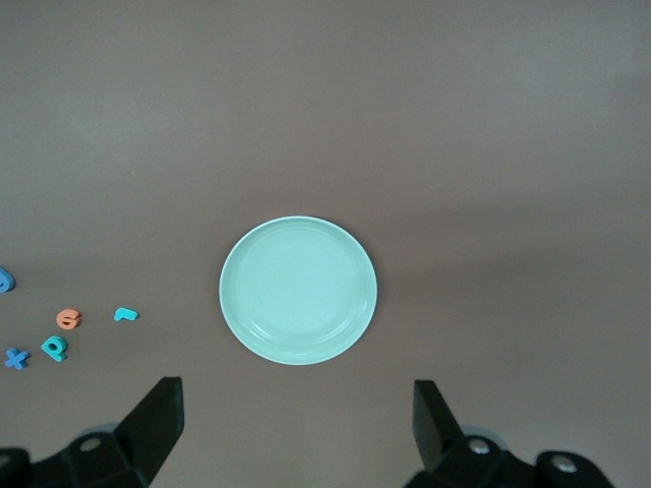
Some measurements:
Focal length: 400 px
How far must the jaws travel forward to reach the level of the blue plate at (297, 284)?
35.1 centimetres from the fingertips.
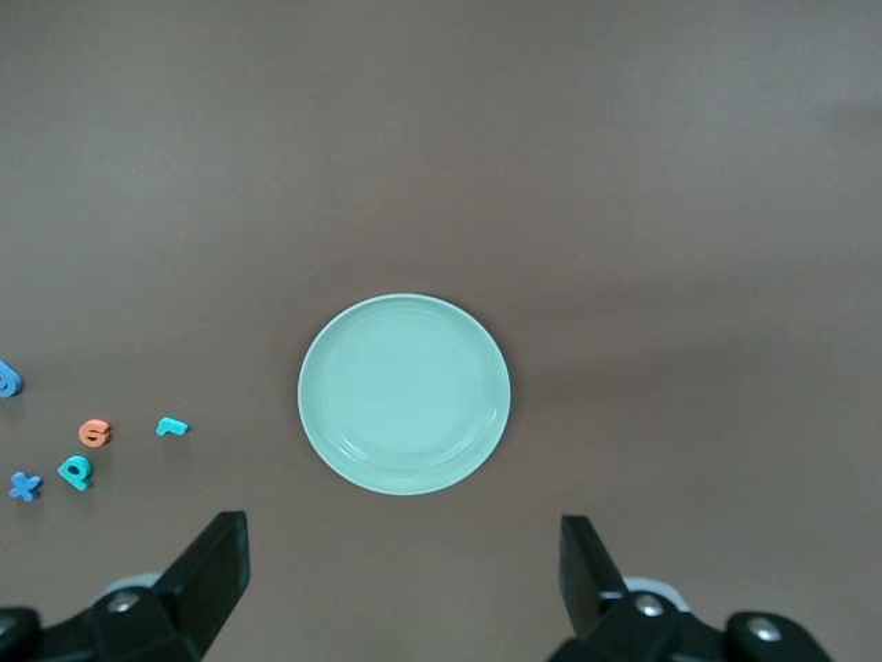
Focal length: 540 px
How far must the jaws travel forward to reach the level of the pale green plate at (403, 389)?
35.4 centimetres from the fingertips.
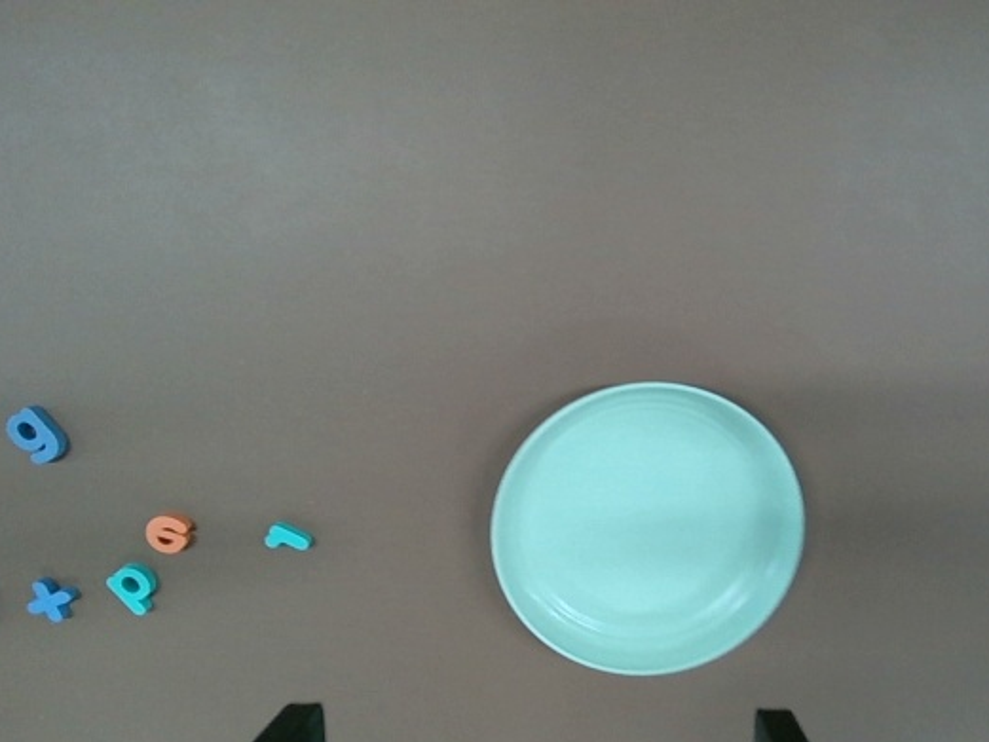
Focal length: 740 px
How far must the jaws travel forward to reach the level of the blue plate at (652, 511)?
32.1 centimetres from the fingertips.
